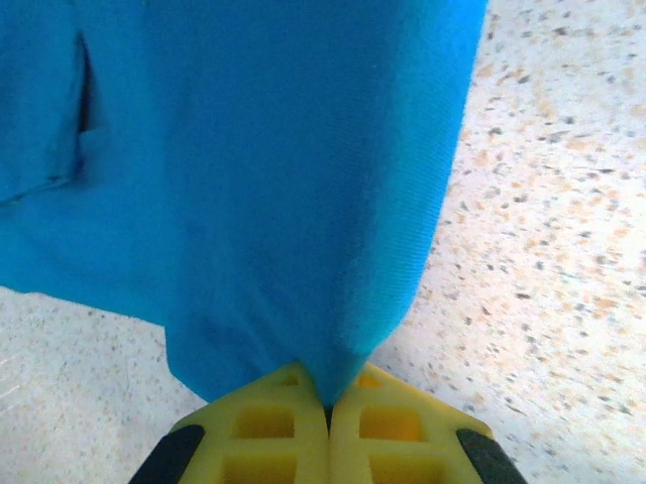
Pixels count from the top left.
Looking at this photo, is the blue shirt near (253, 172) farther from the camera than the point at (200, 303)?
No
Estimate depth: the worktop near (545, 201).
129 mm or so.
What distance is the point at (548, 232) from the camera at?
About 131 mm from the camera.
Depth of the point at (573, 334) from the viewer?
I'd estimate 136 mm.
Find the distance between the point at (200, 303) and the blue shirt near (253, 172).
They're about 74 mm apart.
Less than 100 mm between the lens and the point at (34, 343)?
No
